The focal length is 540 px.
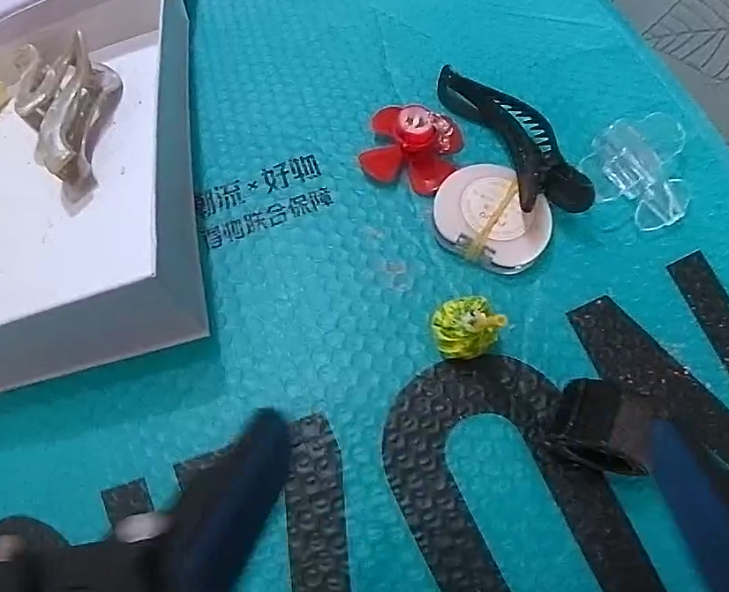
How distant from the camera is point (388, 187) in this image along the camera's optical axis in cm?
25.6

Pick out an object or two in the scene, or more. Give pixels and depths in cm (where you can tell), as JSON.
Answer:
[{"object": "teal bubble-textured mat", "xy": [328, 26], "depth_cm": 30.2}, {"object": "round pink compact", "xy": [493, 217], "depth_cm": 23.2}, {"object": "knobbly yellow-green bead", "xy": [467, 325], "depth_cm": 20.3}, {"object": "open white box", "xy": [28, 280], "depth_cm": 24.6}, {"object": "clear plastic clip", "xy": [637, 168]}, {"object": "red flower clip", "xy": [413, 146], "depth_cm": 24.5}]

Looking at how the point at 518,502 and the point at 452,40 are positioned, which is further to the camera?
the point at 452,40

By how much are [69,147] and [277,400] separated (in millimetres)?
170

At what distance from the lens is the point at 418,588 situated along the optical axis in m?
0.188

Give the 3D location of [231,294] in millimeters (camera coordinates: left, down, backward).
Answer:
(60, 0, -240)

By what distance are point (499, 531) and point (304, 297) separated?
5.01 inches

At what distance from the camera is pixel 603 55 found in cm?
28.4

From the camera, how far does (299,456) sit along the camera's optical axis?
0.211 meters

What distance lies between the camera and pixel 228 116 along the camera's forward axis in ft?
0.915

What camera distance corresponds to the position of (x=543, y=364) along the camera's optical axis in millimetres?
220

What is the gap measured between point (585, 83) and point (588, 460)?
212 mm

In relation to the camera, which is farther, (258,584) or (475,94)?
(475,94)

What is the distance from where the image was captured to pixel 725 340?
0.707 ft

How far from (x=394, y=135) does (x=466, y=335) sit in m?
0.103

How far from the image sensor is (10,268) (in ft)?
0.817

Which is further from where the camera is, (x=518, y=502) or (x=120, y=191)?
(x=120, y=191)

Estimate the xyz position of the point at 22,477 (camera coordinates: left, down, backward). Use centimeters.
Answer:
(16.6, 8.5, -21.0)
